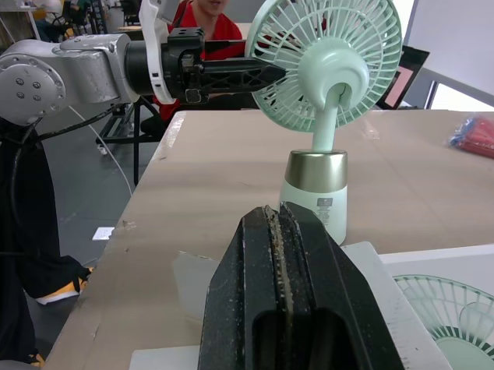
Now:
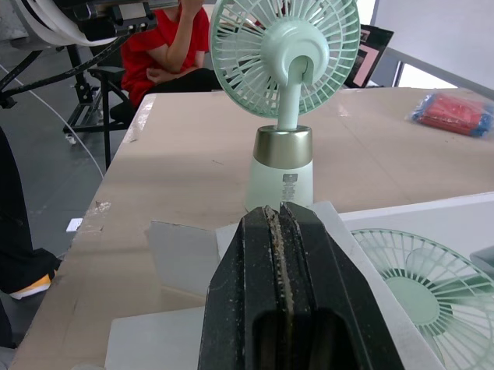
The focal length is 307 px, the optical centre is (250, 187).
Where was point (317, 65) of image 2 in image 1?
[356, 91]
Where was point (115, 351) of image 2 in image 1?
out of view
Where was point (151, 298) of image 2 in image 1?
[174, 330]
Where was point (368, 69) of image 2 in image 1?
[401, 89]
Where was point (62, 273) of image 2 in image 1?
[86, 296]
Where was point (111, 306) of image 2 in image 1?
[132, 335]
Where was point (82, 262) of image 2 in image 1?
[107, 285]
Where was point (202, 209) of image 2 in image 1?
[229, 234]
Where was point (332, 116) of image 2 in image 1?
[364, 139]
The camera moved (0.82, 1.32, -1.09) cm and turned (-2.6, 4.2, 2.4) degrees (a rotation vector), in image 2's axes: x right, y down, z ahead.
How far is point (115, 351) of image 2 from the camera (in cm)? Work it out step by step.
In image 1: out of view, so can't triangulate
Depth ≈ 21.7 cm
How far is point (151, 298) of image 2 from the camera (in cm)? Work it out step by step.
In image 1: (174, 330)
Lens distortion: small
With the camera's turn undone = (174, 330) rotated by (2.6, -4.2, -2.4) degrees = (157, 320)
Shift in y = 320 - 298 = 22 px
Pixels from centre = 320 - 187 = 133 px
Depth = (focal length × move down - pixels from centre × move ahead) / shift = (307 × 1.32 - 133 × (-1.09)) / 22 = (405.24 - (-144.97)) / 22 = 550.21 / 22 = 25.0 cm
